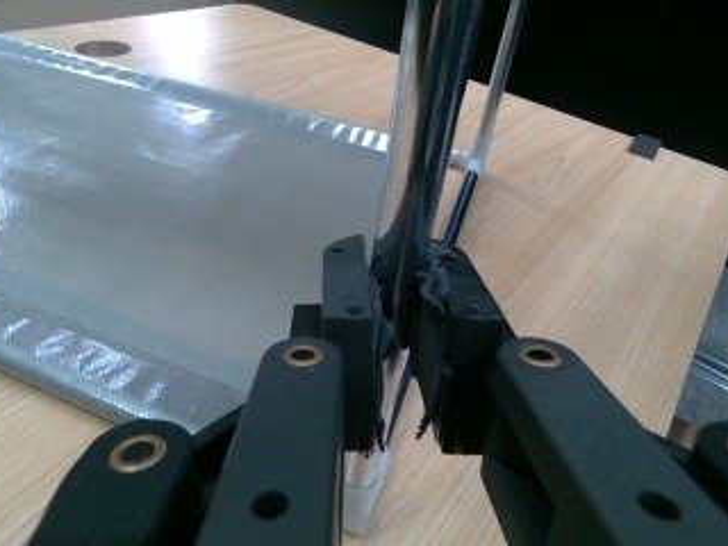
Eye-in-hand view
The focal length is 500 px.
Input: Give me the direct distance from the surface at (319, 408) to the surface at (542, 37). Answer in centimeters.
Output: 105.9
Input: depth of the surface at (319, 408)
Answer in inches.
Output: 2.5
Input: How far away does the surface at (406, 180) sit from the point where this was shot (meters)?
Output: 0.084
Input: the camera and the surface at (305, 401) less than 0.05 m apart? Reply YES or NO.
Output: NO.
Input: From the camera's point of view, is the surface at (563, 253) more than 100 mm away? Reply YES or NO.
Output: YES.
